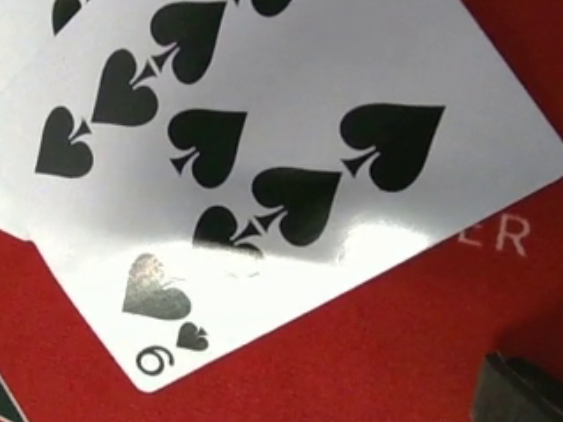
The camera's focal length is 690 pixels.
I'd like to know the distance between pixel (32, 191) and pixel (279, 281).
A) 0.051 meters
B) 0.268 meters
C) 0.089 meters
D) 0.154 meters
A
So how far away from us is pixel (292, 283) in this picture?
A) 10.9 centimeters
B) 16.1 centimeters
A
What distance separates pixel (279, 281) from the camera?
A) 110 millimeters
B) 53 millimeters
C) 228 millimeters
A
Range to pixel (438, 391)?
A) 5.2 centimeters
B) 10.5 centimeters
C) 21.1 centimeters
B
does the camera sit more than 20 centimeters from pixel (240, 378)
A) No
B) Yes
A
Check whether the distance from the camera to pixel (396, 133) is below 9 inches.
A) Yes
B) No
A
